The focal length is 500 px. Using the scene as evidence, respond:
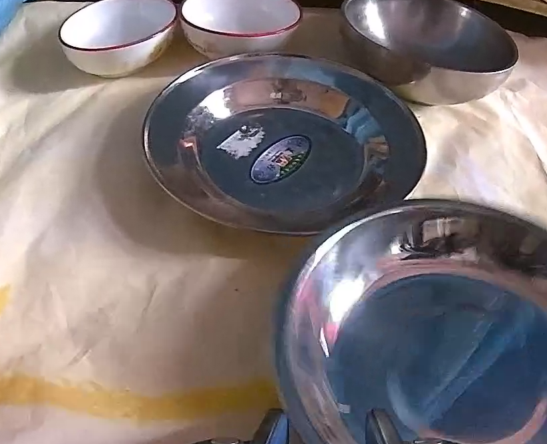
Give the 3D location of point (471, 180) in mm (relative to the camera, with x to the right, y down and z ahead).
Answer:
(123, -29, 298)

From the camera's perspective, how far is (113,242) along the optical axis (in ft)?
0.82

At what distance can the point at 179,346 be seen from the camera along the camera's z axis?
209 mm

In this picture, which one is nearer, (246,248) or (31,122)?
(246,248)

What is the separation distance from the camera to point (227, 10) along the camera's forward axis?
0.38 metres

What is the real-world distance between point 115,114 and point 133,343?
0.17 m

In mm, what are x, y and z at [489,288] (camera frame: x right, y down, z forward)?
(102, 30, 221)

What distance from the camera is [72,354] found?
0.20m

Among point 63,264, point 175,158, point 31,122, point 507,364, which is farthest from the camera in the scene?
point 31,122

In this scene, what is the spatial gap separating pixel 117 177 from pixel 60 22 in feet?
0.63

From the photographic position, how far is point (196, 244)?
0.25 meters

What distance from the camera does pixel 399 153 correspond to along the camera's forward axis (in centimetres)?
28.4

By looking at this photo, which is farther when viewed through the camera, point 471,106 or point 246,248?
point 471,106

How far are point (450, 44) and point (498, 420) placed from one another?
299mm

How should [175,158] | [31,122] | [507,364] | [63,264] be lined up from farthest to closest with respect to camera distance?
[31,122] > [175,158] > [63,264] > [507,364]

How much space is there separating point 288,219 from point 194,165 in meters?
0.07

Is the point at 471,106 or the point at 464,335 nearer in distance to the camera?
the point at 464,335

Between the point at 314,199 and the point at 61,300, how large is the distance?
141 millimetres

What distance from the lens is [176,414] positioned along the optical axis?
0.18 m

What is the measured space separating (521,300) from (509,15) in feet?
1.17

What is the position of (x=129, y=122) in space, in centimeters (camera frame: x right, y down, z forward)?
(-9.3, -6.6, 31.3)

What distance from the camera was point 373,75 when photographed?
1.080 feet

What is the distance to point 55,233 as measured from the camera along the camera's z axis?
25.1cm
